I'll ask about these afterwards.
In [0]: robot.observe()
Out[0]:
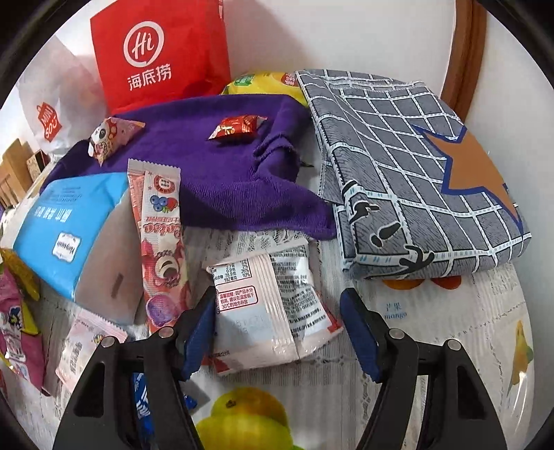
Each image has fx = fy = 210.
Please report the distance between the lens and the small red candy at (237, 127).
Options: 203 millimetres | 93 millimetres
203 millimetres
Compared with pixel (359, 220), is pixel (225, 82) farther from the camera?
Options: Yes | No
Yes
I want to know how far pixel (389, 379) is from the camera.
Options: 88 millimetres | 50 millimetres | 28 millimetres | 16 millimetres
50 millimetres
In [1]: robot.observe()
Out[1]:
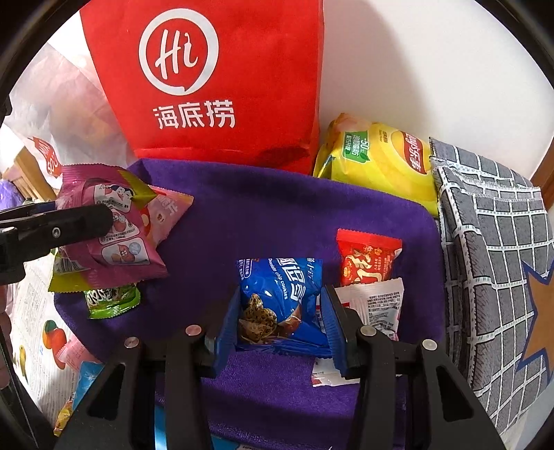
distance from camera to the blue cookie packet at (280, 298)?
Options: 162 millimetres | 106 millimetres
106 millimetres
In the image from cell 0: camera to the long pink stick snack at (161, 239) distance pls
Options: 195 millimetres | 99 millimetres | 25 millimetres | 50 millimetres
99 millimetres
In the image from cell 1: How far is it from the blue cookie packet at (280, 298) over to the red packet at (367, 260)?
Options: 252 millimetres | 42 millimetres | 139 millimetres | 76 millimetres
76 millimetres
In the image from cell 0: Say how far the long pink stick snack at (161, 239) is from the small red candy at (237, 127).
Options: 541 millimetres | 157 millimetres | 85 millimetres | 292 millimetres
157 millimetres
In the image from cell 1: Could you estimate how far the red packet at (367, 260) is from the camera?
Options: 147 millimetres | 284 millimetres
147 millimetres
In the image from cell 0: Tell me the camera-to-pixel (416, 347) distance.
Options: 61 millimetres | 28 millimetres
61 millimetres
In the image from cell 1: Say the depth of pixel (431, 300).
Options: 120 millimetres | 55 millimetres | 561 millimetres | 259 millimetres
120 millimetres
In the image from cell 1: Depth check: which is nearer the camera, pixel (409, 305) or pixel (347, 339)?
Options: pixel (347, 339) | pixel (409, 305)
pixel (347, 339)
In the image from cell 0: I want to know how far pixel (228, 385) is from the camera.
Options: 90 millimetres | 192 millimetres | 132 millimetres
90 millimetres
